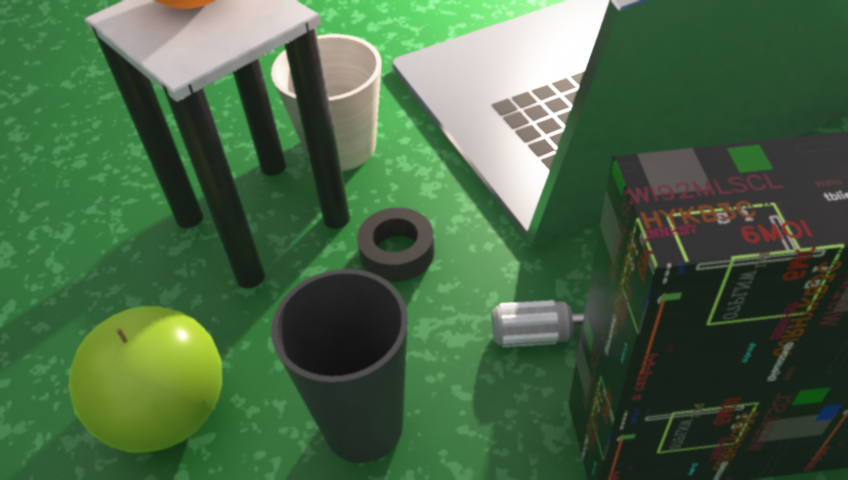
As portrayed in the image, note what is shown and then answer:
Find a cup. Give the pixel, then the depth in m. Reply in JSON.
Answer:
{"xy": [346, 342], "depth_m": 0.440}

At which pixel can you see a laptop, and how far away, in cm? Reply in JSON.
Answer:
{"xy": [623, 92], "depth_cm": 41.3}

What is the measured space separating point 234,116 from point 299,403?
0.960ft

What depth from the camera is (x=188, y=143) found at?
1.435 ft

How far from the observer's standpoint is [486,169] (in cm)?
58.6

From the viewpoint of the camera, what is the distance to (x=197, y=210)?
1.882ft

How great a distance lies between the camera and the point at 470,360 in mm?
489

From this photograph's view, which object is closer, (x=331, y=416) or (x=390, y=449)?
(x=331, y=416)

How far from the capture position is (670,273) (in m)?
0.28

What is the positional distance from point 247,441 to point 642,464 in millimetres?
227

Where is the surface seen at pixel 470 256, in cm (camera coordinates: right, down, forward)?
(3.3, 1.2, 54.5)

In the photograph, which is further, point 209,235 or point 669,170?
point 209,235

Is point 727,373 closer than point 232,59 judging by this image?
Yes

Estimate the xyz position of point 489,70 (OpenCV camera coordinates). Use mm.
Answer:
(57, -147, 667)

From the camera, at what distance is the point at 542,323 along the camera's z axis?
1.561 ft

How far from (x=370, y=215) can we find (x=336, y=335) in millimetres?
161

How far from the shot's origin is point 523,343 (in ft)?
1.59

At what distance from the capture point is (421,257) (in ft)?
1.72

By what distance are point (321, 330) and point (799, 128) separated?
0.41 meters
